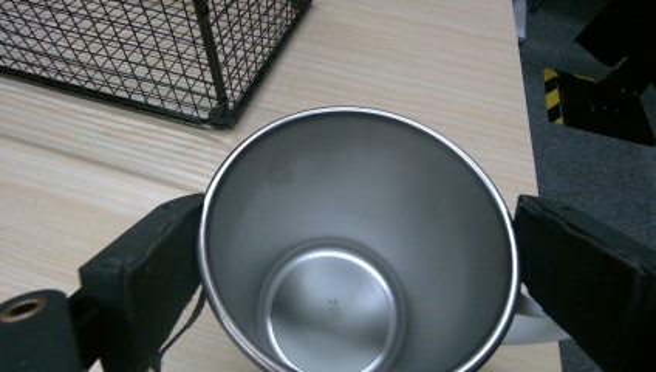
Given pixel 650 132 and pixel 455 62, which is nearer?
pixel 455 62

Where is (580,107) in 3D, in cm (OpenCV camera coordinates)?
(91.7, -28.2, 120.6)

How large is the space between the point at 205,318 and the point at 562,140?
1.315 metres

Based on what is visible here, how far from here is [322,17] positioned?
337 millimetres

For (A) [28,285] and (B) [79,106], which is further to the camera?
(B) [79,106]

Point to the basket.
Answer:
(155, 53)

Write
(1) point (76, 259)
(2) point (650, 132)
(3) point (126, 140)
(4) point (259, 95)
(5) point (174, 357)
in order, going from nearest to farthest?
(5) point (174, 357)
(1) point (76, 259)
(3) point (126, 140)
(4) point (259, 95)
(2) point (650, 132)

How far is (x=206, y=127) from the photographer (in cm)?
24.3

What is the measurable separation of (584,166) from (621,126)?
0.264m

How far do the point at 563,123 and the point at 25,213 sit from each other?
4.671 feet

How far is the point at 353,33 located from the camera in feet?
1.067

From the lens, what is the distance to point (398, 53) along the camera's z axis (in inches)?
12.26

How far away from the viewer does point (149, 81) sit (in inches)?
10.06

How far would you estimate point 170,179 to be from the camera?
21.6cm

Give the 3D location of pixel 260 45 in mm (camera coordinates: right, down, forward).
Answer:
(-57, -119, 285)

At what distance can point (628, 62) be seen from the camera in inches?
43.32

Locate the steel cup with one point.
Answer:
(351, 248)

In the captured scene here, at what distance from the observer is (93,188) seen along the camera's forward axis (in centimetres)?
20.8
